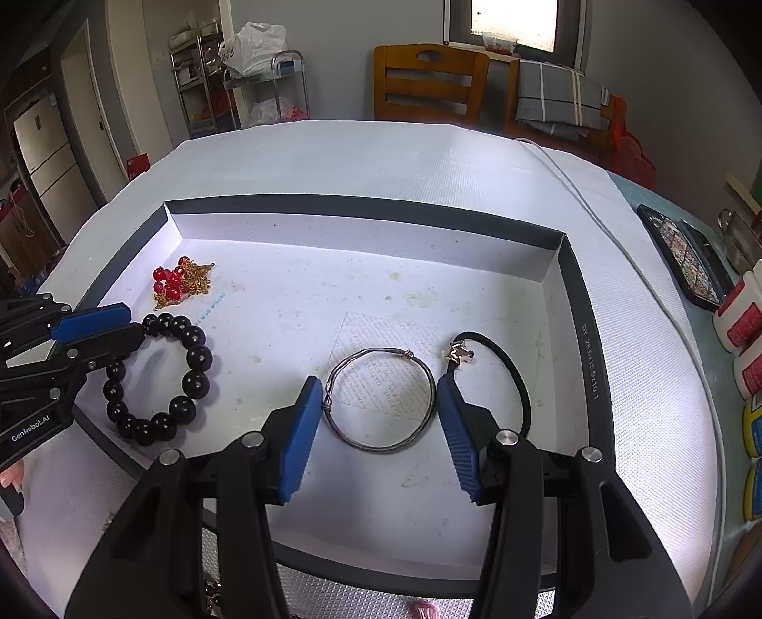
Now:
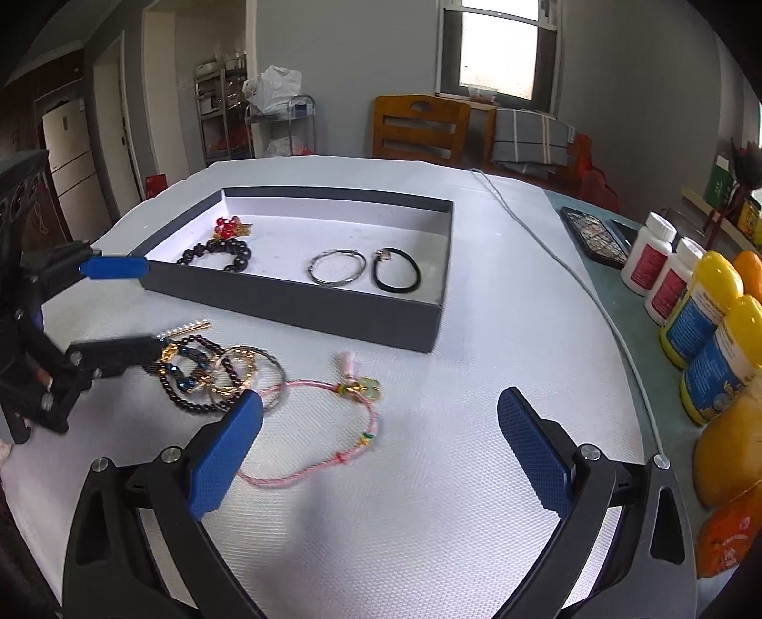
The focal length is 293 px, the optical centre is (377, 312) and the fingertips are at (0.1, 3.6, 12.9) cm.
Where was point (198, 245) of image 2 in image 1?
[135, 325]
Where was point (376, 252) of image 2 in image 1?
[446, 349]
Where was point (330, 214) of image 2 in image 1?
[345, 238]
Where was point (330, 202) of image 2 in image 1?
[340, 222]
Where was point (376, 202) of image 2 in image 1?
[427, 224]
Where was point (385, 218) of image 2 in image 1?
[443, 251]
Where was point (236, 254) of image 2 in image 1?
[188, 358]
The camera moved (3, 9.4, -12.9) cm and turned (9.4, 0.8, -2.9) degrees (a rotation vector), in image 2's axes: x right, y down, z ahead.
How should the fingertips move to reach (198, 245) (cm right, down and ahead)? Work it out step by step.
Match in image 1: (135, 325)
Lens distortion: too large to triangulate
Depth ≈ 26.0 cm
Right of the camera ≈ -18.7 cm
Down from the camera ≈ -6.9 cm
From the fingertips = (right, down, depth) - fingertips = (-18.7, -6.9, 26.0) - (0.1, 3.6, 12.9) = (-18.8, -10.5, 13.1) cm
Would closing now pinch that exact spot? no
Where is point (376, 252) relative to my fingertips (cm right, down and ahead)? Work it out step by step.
Match in image 1: (446, 349)
Lens distortion: small
With the camera's turn undone = (446, 349) rotated by (-9.4, -0.8, 2.9) degrees = (441, 403)
Shift in y = 403 - 252 = 151 px
Pixels from centre = 403 - 312 = 91 px
Depth = (focal length * move down - pixels from centre * move ahead) / shift = (293 * 9.4 - 91 * (-12.9)) / 151 = (2754.2 - (-1173.9)) / 151 = 3928.1 / 151 = 26.0 cm
Right of the camera = (x - centre x) * depth / focal length = (376 - 377) * 26.0 / 293 = -0.1 cm
Down from the camera = (y - centre y) * depth / focal length = (252 - 312) * 26.0 / 293 = -5.3 cm
From the fingertips = (right, down, depth) - fingertips = (-0.1, -5.3, 26.0) - (0.1, 3.6, 12.9) = (-0.2, -8.9, 13.1) cm
Would closing now pinch that exact spot? no
